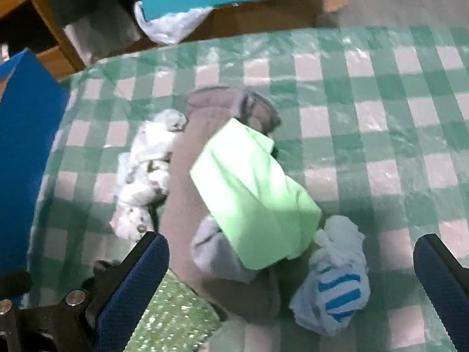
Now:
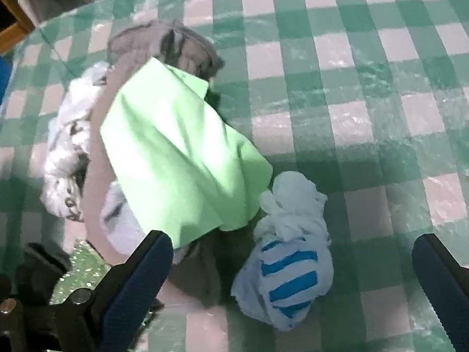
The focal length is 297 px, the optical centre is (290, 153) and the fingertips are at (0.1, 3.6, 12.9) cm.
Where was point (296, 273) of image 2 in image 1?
[344, 290]
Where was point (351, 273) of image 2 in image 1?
[380, 295]
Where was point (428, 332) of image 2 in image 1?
[439, 343]
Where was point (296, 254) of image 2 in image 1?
[345, 276]
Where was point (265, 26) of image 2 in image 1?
[315, 91]
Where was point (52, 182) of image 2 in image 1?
[126, 210]
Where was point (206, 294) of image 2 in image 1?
[267, 308]
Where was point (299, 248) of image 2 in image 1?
[348, 272]
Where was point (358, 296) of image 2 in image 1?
[385, 313]
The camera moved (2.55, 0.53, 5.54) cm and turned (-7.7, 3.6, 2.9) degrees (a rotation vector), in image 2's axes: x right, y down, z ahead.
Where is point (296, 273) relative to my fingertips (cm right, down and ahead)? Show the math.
Same point in image 1: (344, 290)
Lens distortion: too large to triangulate
Estimated depth ≈ 13.6 cm
Right of the camera ≈ 0.3 cm
Down from the camera ≈ 5.8 cm
Offset = (right, down, depth) − fingertips = (0.3, 5.8, 13.6) − (0.1, 3.6, 12.9) = (0.2, 2.2, 0.7) cm
Between the fingers? no
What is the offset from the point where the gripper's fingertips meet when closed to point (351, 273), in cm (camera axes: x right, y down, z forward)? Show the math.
Same point in image 1: (380, 295)
Lens distortion: too large to triangulate
Estimated depth ≈ 17.6 cm
Right of the camera ≈ 3.9 cm
Down from the camera ≈ 7.7 cm
Offset = (right, down, depth) − fingertips = (3.9, 7.7, 17.6) − (0.1, 3.6, 12.9) = (3.8, 4.1, 4.7) cm
Between the fingers? no
